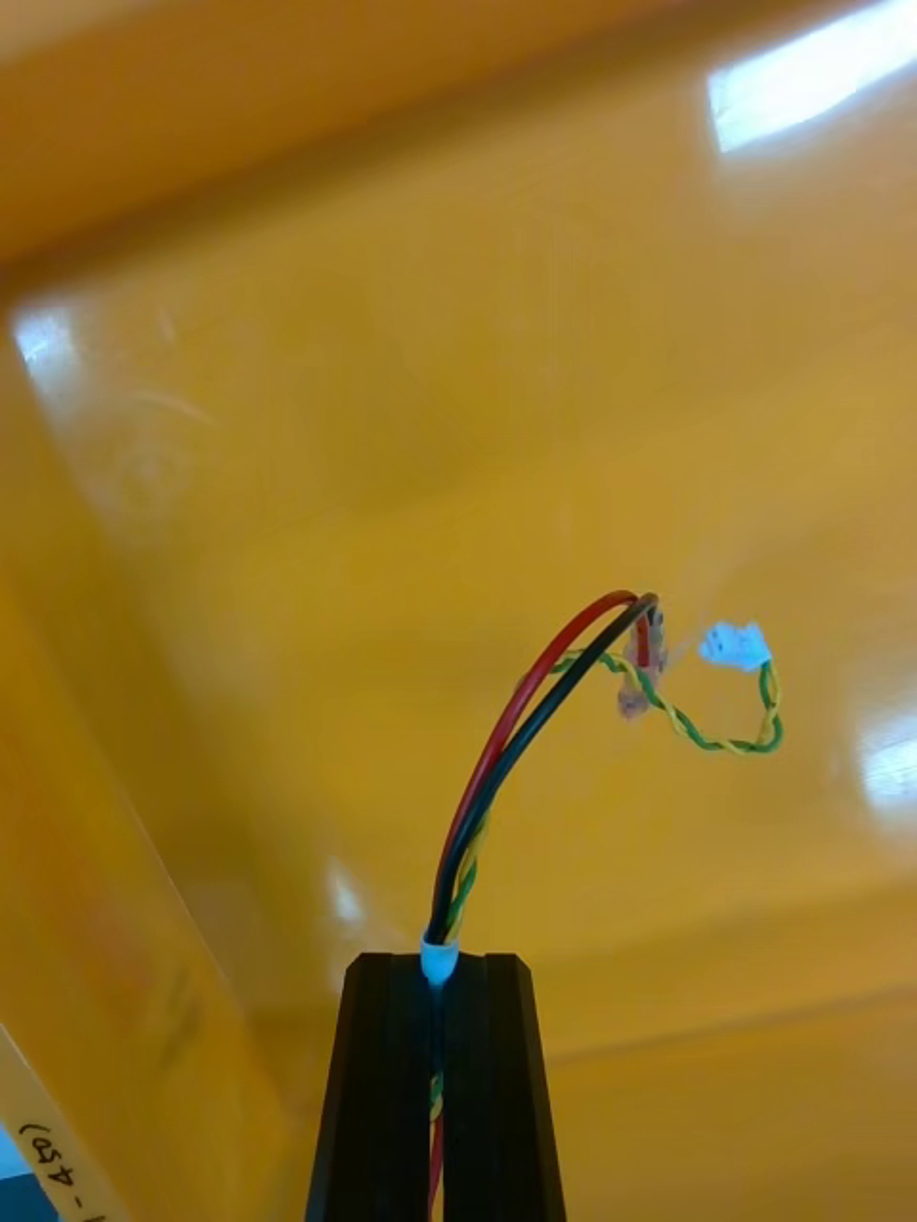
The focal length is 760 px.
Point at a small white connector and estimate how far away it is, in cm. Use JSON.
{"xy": [749, 646], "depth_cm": 19.1}
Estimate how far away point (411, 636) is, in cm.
19.4
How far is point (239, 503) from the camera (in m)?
0.184
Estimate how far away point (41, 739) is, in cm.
19.3
